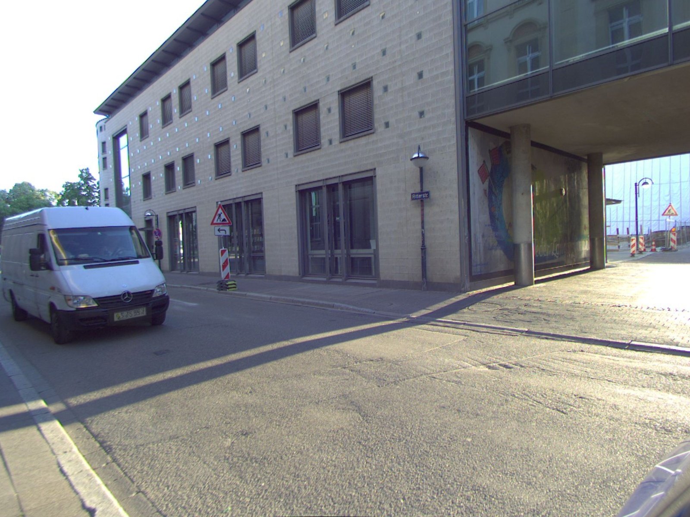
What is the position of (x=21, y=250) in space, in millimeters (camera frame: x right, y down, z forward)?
(-6982, -174, 8932)

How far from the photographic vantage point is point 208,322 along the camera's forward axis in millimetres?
8678

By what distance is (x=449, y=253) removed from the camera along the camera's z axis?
11.1 meters

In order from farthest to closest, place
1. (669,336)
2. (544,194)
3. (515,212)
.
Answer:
(544,194) → (515,212) → (669,336)

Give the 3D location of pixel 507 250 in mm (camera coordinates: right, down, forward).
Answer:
(4617, -227, 12402)

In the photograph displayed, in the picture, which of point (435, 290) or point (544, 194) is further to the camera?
point (544, 194)

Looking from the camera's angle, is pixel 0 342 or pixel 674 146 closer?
pixel 0 342

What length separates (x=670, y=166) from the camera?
69848mm

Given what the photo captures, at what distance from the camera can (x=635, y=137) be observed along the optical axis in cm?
1464

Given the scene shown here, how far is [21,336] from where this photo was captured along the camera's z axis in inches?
325

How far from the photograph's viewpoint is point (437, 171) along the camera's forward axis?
11.2 metres

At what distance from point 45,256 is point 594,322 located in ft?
32.5

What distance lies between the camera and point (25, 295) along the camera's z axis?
893 cm

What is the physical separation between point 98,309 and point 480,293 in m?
8.23

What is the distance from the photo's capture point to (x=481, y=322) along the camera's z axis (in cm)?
782

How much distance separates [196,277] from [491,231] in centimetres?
1425

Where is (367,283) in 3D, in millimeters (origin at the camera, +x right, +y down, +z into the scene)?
(675, 727, 13186)

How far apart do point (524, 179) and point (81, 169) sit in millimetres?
76769

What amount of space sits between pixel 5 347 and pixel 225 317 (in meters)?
3.92

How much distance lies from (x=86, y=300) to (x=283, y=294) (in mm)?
6087

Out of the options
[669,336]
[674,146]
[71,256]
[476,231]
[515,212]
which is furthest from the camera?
[674,146]

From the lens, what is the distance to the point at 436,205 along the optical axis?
11.3 m

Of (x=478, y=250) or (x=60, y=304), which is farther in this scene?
(x=478, y=250)
